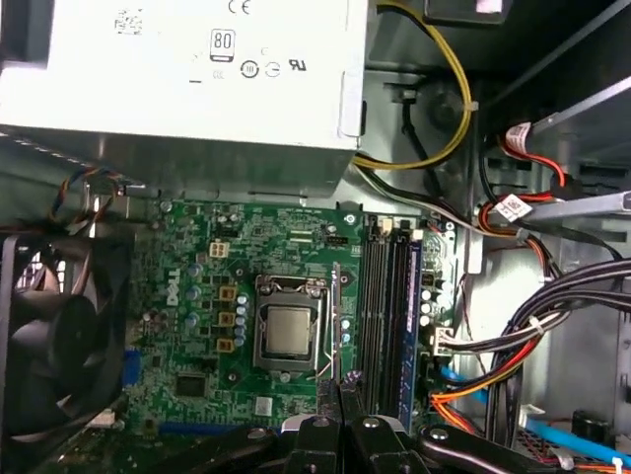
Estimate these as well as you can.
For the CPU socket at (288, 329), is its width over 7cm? No.
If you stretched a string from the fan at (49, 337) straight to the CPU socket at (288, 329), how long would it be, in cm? 14.7cm or so.
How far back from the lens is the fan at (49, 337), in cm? The fan at (49, 337) sits about 16.5cm away.
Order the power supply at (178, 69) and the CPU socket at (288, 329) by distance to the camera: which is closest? The power supply, it seems.
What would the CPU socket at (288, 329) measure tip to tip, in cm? Roughly 6.7cm at its longest.
